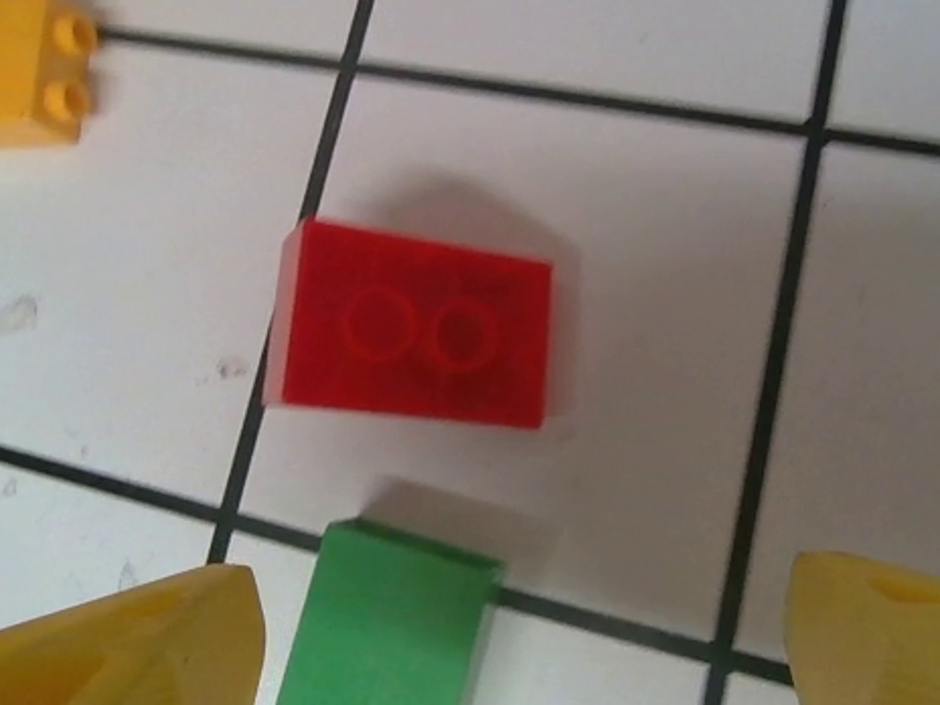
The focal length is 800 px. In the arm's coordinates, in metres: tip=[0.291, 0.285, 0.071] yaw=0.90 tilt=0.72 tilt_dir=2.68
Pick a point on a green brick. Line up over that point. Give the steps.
Green brick: pixel (385, 645)
Spot straight below the gripper: (576, 563)
Offset right in the picture ≈ -0.032 m
Offset up in the picture ≈ -0.013 m
Picture right, in the arm's axes = (cos(yaw), sin(yaw)) = (cos(0.90), sin(0.90)) = (0.622, 0.783)
Picture up, in the arm's axes = (-sin(yaw), cos(yaw)) = (-0.783, 0.622)
Move = offset right · picture right + offset up · picture up = -0.032 · (0.622, 0.783) + (-0.013) · (-0.783, 0.622) = (-0.010, -0.033) m
Goal = tip + move = (0.291, 0.285) + (-0.010, -0.033) = (0.281, 0.252) m
Distance to move = √((-0.010)² + (-0.033)²) = 0.034 m
Lined up before the move (within 0.02 m)? 0.034 ≥ 0.02, so no
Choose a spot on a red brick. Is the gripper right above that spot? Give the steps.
Red brick: pixel (418, 331)
Spot straight below the gripper: (576, 563)
Offset right in the picture ≈ -0.024 m
Offset up in the picture ≈ 0.041 m
Picture right, in the arm's axes = (cos(yaw), sin(yaw)) = (cos(0.90), sin(0.90)) = (0.622, 0.783)
Picture up, in the arm's axes = (-sin(yaw), cos(yaw)) = (-0.783, 0.622)
Move = offset right · picture right + offset up · picture up = -0.024 · (0.622, 0.783) + 0.041 · (-0.783, 0.622) = (-0.047, 0.007) m
Goal = tip + move = (0.291, 0.285) + (-0.047, 0.007) = (0.244, 0.292) m
Distance to move = √((-0.047)² + 0.007²) = 0.048 m
Lined up (within 0.02 m)? 0.048 ≥ 0.02, so no
